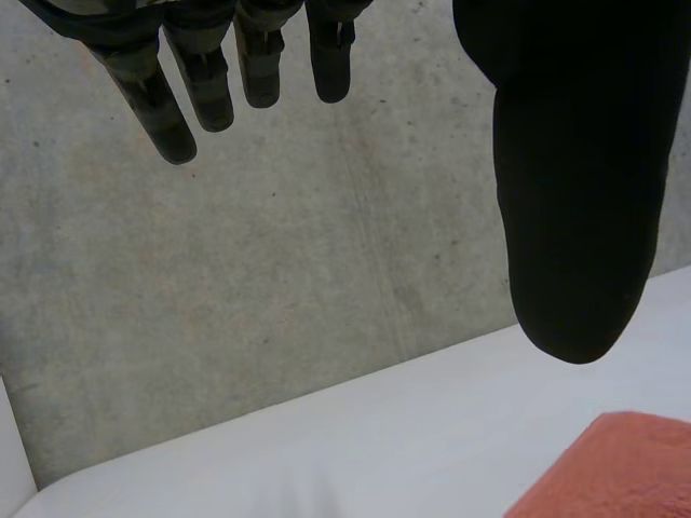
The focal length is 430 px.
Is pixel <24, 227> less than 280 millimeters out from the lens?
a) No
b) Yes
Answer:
a
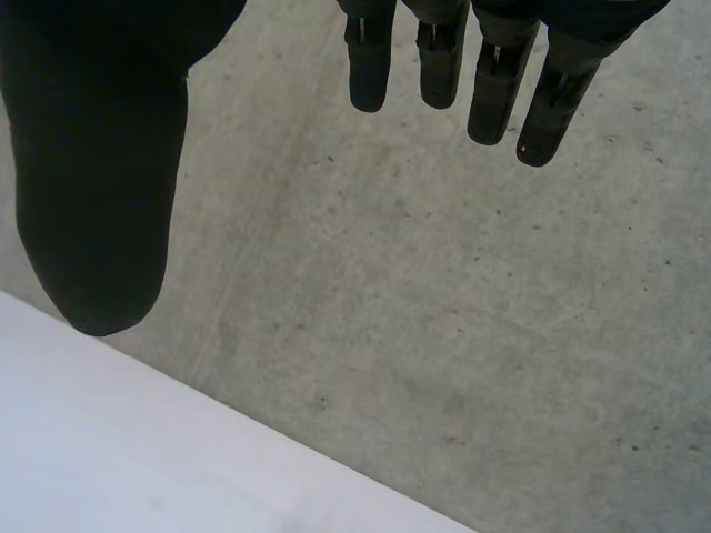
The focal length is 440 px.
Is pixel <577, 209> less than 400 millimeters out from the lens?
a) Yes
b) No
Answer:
b
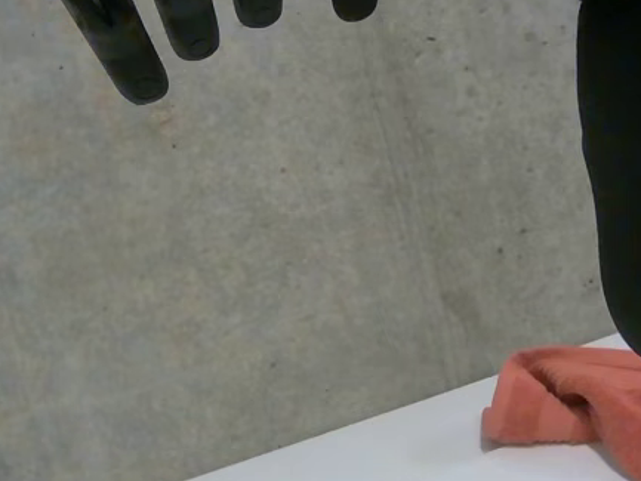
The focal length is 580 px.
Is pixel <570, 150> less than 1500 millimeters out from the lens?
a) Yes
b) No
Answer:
a
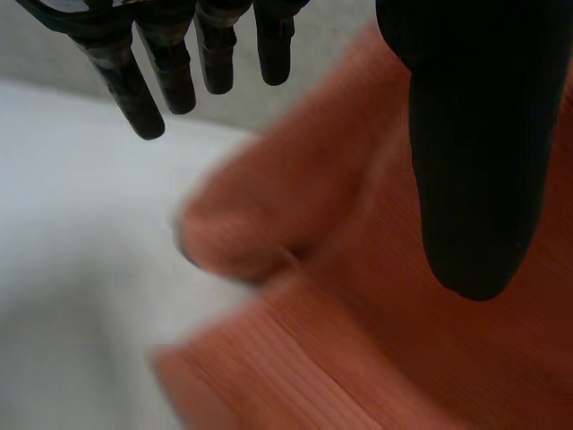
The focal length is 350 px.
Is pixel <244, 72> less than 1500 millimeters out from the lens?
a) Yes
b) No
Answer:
a
